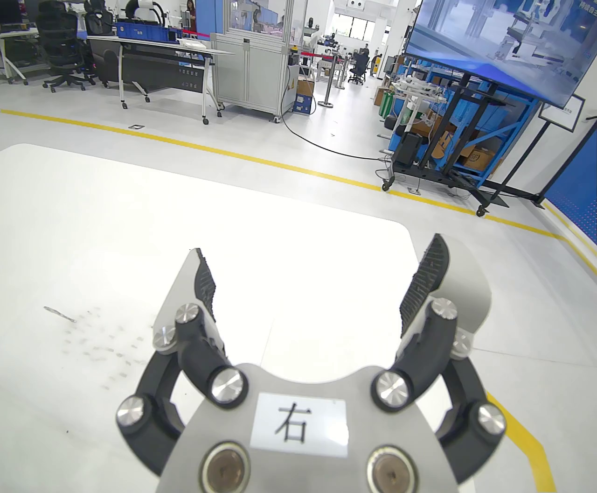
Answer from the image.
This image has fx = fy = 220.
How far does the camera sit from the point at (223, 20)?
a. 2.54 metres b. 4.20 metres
a
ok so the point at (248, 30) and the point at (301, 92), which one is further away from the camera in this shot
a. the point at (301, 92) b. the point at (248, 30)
a
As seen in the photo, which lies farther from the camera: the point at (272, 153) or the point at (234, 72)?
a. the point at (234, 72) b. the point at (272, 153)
a
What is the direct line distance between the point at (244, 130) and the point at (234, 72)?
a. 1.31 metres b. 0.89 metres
b
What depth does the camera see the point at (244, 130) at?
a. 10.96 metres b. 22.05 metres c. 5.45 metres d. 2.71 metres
d
